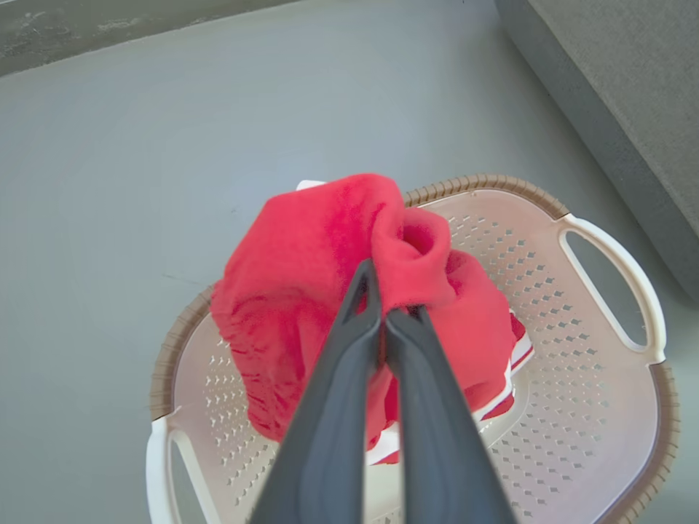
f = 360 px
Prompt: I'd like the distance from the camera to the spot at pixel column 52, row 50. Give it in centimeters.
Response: 38cm

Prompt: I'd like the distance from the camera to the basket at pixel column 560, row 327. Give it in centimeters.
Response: 26cm

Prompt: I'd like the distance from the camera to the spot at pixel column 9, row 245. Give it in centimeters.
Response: 33cm

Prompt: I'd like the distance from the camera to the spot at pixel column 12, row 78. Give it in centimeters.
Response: 37cm

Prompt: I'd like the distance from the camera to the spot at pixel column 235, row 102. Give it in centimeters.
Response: 40cm

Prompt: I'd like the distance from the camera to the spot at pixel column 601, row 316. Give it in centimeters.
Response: 23cm

